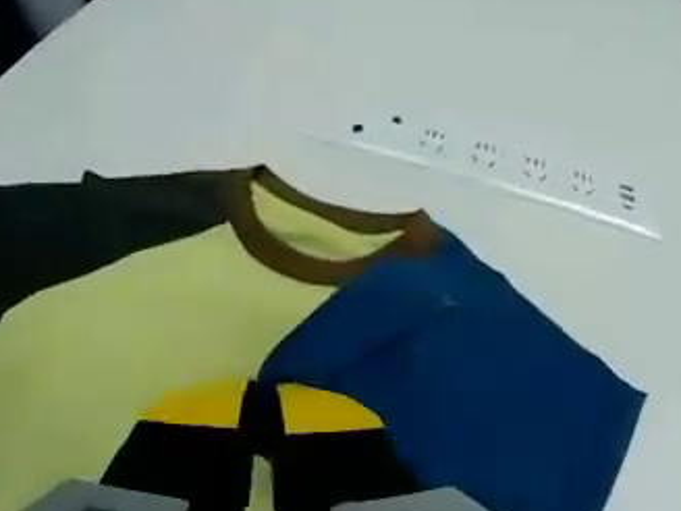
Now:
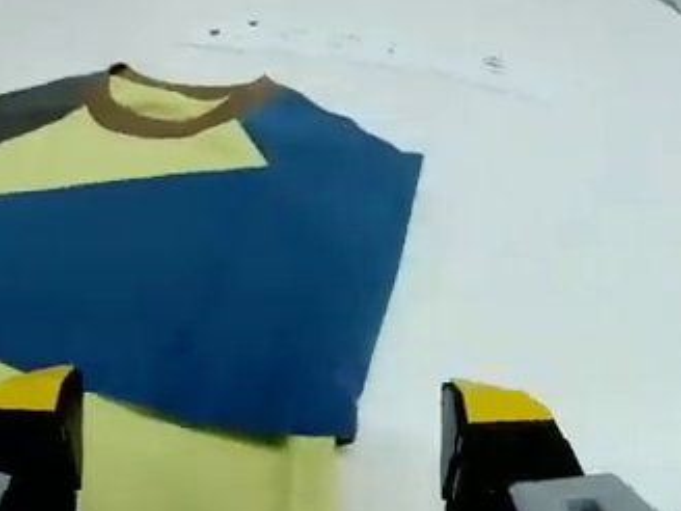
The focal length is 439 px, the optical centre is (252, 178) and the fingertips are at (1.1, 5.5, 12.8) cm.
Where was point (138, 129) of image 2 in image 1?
[292, 269]
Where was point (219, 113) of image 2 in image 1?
[379, 257]
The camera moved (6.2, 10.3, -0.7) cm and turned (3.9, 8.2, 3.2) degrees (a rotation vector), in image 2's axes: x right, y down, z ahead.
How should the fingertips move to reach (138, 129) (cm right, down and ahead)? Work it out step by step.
Same point in image 1: (292, 269)
Lens distortion: small
With the camera's turn undone = (292, 269) rotated by (-3.9, -8.2, -3.2) degrees = (235, 300)
Parallax in y = 300 − 129 = 171 px
Pixels from centre = 300 − 178 = 122 px
Depth = (focal length × move down − pixels from centre × move ahead) / parallax = (439 × 10.3 − 122 × (-0.7)) / 171 = (4521.7 − (-85.4)) / 171 = 4607.1 / 171 = 26.9 cm
Right of the camera ≈ -7.2 cm
Down from the camera ≈ -3.1 cm
From the fingertips = (right, down, depth) − fingertips = (-7.2, -3.1, 26.9) − (1.1, 5.5, 12.8) = (-8.3, -8.6, 14.1) cm
Between the fingers? no
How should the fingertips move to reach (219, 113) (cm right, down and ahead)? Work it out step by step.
Same point in image 1: (379, 257)
Lens distortion: small
With the camera's turn undone = (379, 257) rotated by (-3.9, -8.2, -3.2) degrees = (319, 280)
Parallax in y = 280 − 113 = 167 px
Pixels from centre = 280 − 178 = 102 px
Depth = (focal length × move down − pixels from centre × move ahead) / parallax = (439 × 10.3 − 102 × (-0.7)) / 167 = (4521.7 − (-71.4)) / 167 = 4593.1 / 167 = 27.5 cm
Right of the camera = (x − centre x) × depth / focal length = (219 − 252) × 27.5 / 439 = -2.1 cm
Down from the camera = (y − centre y) × depth / focal length = (113 − 178) × 27.5 / 439 = -4.1 cm
From the fingertips = (right, down, depth) − fingertips = (-2.1, -4.1, 27.5) − (1.1, 5.5, 12.8) = (-3.2, -9.6, 14.7) cm
Between the fingers? no
